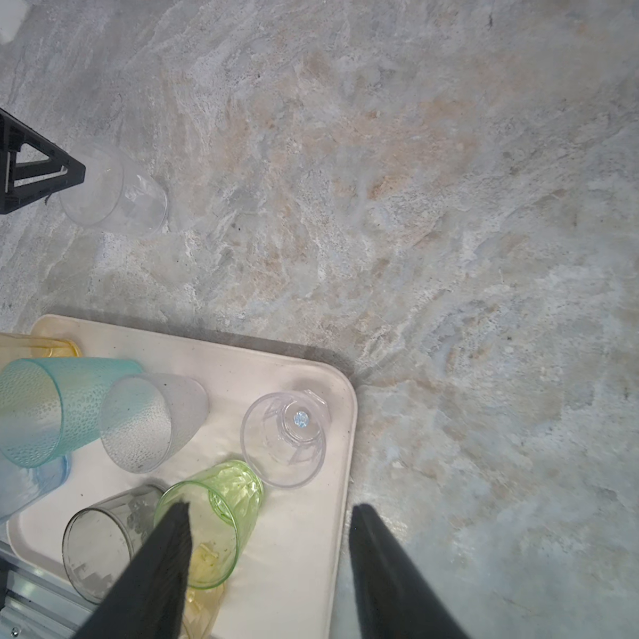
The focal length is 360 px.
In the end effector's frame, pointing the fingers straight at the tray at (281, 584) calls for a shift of 0.2 in right and 10.4 in down.
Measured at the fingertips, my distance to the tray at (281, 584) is 11.7 in.
